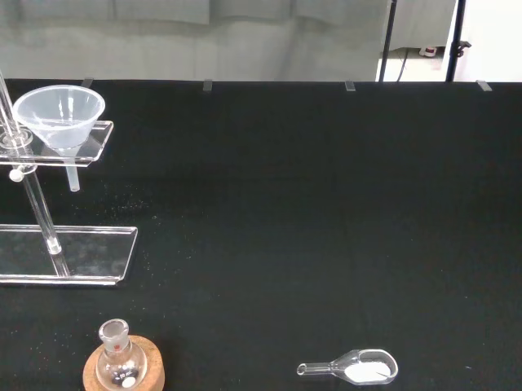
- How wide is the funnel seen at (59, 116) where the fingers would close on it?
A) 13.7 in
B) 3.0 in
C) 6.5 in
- B
